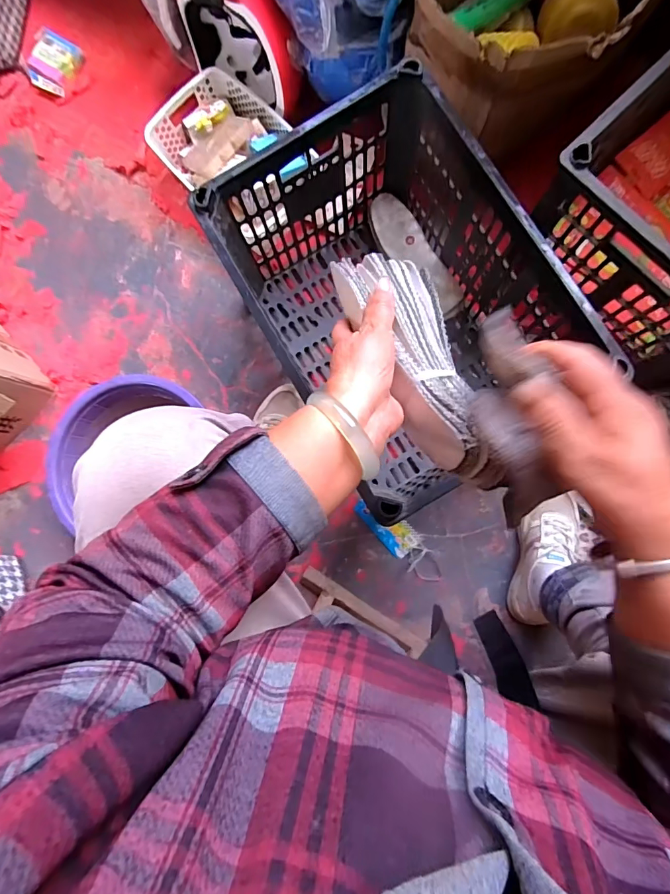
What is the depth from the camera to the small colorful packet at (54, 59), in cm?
87.1
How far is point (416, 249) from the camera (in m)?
0.75
